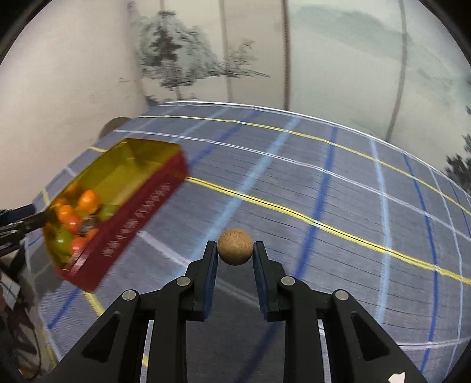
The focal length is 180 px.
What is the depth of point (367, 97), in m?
0.49
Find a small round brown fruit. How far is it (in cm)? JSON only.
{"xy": [235, 247], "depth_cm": 10.7}
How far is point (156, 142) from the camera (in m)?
0.27
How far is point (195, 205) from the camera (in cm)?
22.9
